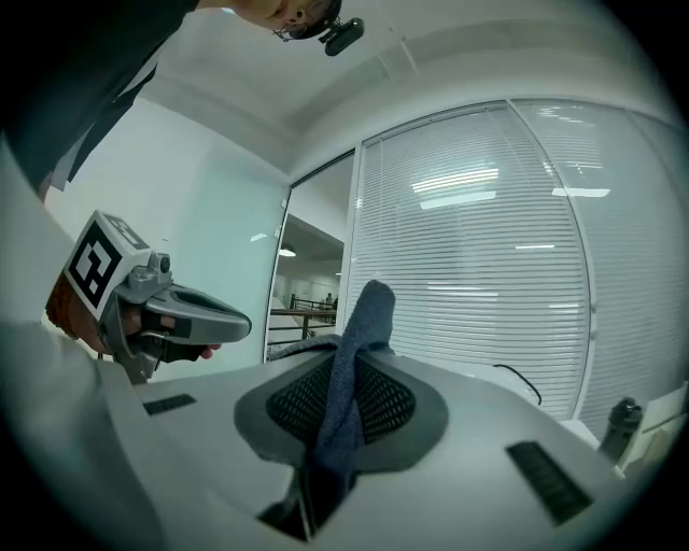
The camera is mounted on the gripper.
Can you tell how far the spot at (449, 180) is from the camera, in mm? 680 mm.
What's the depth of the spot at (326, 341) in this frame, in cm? 10.4 cm.
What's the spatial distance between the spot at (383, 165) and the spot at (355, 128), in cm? 65.1 cm.
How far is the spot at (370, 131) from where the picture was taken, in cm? 106.7 cm.
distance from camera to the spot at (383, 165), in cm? 95.9 cm.
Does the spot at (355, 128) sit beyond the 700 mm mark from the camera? Yes.
